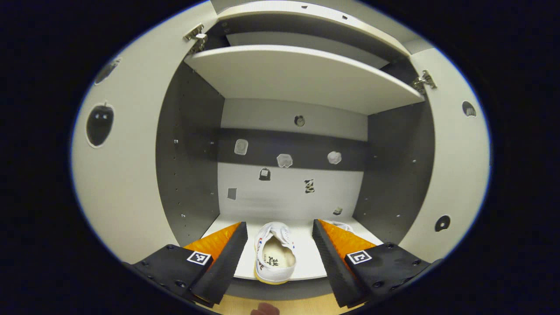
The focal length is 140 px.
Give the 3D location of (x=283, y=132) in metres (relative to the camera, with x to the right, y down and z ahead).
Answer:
(0.013, -0.094, 0.417)

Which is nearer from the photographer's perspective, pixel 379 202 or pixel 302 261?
pixel 302 261

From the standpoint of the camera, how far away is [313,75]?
233mm

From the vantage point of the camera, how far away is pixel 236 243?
0.341 ft

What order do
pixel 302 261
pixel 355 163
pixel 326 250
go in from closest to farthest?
1. pixel 326 250
2. pixel 302 261
3. pixel 355 163

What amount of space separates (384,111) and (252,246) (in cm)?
58.1

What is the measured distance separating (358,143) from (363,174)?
0.129m

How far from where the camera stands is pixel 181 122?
0.202 metres

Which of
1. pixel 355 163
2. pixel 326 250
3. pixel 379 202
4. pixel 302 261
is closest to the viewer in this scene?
pixel 326 250

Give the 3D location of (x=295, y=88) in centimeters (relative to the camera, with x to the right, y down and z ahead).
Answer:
(4.0, -20.6, 31.2)

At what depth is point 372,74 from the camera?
17.3cm

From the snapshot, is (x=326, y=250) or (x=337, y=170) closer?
(x=326, y=250)

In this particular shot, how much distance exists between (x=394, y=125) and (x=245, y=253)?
0.546 metres

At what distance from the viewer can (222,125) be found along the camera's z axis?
0.404 m

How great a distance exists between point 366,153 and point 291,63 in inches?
16.00

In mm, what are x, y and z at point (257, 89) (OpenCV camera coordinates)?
(-60, -213, 329)

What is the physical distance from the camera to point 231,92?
0.344m

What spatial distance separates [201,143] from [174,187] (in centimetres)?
14.3

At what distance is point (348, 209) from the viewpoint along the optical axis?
453 millimetres

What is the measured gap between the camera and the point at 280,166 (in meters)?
0.428

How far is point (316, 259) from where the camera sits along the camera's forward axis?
0.245 metres

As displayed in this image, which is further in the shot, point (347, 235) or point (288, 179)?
point (288, 179)

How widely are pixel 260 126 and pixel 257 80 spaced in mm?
163
